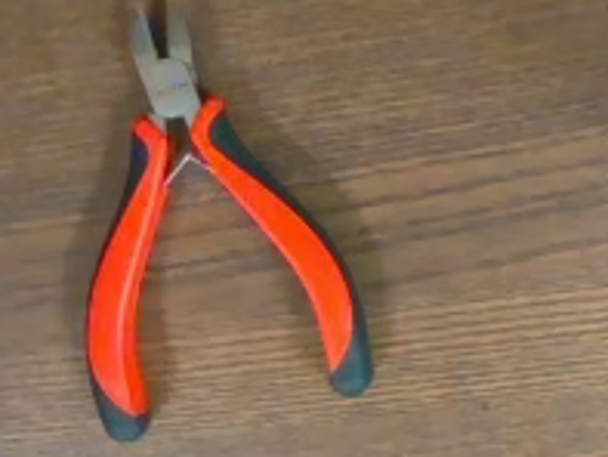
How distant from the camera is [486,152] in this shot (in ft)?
0.85

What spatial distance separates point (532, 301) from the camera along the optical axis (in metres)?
0.26

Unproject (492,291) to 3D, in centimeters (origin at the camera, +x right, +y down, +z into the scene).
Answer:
(4.9, 1.6, 26.1)

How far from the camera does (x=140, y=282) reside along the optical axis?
10.71 inches

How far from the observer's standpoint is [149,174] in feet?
0.85

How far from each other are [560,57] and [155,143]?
0.11m

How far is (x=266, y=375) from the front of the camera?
270 millimetres

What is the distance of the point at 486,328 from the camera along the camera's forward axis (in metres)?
0.26

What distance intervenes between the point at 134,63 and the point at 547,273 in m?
0.12

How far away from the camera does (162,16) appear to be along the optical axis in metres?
0.27

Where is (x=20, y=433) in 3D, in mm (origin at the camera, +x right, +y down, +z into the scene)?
(-74, 53, 280)

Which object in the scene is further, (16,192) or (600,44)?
(16,192)

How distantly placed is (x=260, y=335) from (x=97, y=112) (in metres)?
0.07

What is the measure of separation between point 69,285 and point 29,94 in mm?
52

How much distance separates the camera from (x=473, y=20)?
255 millimetres

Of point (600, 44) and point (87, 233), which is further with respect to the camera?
point (87, 233)

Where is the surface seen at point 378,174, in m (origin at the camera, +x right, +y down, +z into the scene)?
(0.020, -0.014, 0.262)

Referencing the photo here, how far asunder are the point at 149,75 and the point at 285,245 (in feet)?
0.18

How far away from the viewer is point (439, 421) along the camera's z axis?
0.871 ft
